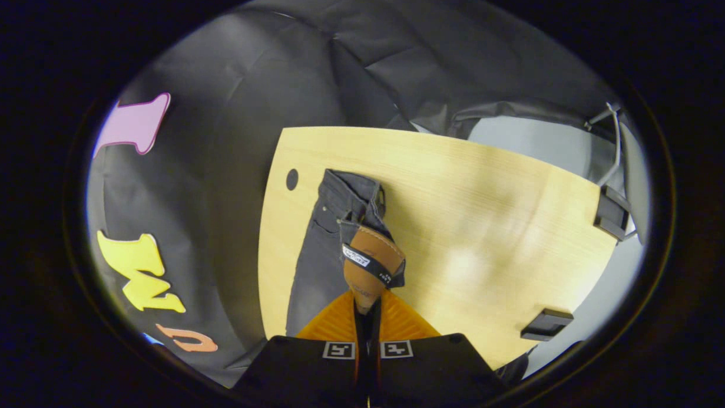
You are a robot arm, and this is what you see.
Operator: what is distance of pixel 506,145 to the camera
Use inches. Round it.
Robot: 19 in
Operator: How far into the scene is pixel 431,206, counting from the camera in inches? Round it.
Robot: 9 in
Operator: Is pixel 241,333 further away from the camera than pixel 288,181?
Robot: Yes
Operator: Determine whether pixel 344,100 is positioned farther from the camera than pixel 431,342.
Robot: Yes
Operator: Please tell me the depth of pixel 500,247 as seen from the camera. Use inches. Round it.
Robot: 6 in
Operator: dist pixel 288,181 to pixel 344,100 in inches? Round it.
Robot: 14 in
Operator: Measure the straight-line distance from pixel 506,145 to pixel 431,206. Use inches. Round it.
Robot: 21 in
